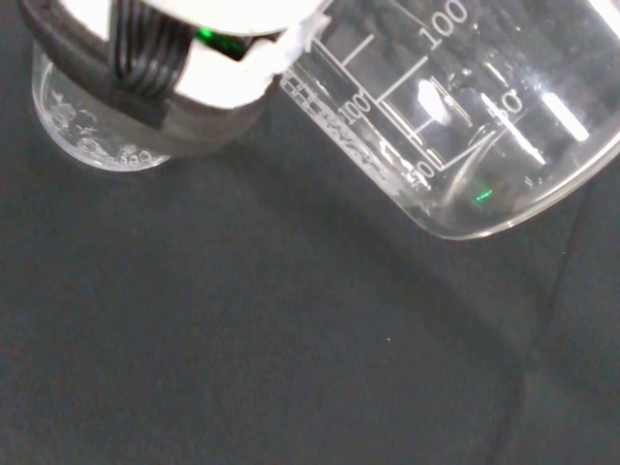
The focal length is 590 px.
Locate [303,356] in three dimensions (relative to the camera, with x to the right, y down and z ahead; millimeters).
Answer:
(-4, 55, 265)

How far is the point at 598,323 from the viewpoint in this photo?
35.2 centimetres

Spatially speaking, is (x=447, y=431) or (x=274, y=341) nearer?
(x=274, y=341)

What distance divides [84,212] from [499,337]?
0.708ft

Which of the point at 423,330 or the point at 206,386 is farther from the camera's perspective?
the point at 423,330

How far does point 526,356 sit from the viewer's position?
32.3 cm

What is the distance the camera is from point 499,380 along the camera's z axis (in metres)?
0.31

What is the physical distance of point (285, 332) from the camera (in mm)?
263

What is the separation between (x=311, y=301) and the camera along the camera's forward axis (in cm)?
27.1

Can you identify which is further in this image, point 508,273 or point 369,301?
point 508,273

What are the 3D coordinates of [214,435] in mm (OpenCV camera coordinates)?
(-40, 82, 241)

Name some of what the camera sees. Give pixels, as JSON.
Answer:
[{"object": "tilted beaker", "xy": [455, 126]}]

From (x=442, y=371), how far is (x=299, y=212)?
10.8cm

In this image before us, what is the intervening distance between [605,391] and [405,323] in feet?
0.47

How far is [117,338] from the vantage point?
23.2 cm

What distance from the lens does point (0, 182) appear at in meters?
0.22

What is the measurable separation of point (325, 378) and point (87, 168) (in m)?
0.14

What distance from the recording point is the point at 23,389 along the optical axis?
21.4cm
